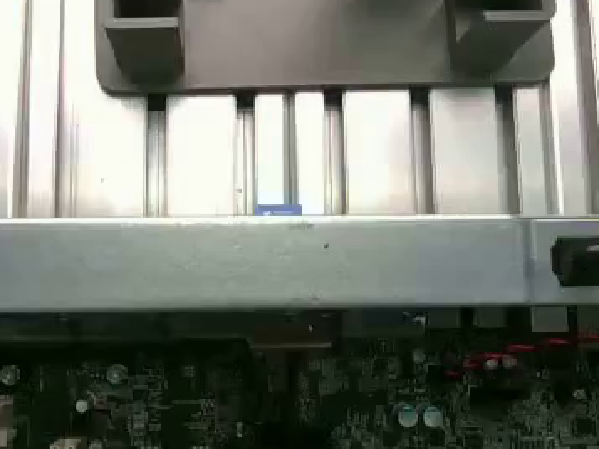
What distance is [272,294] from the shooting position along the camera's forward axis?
0.379 feet

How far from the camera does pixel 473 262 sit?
0.12 meters

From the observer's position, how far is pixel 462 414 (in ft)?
0.86

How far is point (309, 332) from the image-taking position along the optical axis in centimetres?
15.3

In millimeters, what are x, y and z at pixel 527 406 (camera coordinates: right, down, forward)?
(91, 73, 266)

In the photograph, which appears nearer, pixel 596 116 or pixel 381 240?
pixel 381 240

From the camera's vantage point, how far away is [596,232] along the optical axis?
125 mm

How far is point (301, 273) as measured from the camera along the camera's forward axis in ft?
0.38

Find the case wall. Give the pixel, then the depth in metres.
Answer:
(138,262), 0.114 metres

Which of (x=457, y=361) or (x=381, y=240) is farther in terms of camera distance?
(x=457, y=361)

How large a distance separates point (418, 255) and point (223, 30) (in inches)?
8.16

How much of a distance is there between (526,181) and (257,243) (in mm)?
217

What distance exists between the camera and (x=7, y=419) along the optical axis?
0.774 ft

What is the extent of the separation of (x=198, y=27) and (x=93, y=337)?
0.602ft

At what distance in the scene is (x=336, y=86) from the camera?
30.1cm

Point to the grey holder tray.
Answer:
[289, 9]

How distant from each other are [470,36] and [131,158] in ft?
0.50

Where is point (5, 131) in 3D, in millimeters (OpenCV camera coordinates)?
(-129, -41, 282)

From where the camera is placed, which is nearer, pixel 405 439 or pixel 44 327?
pixel 44 327
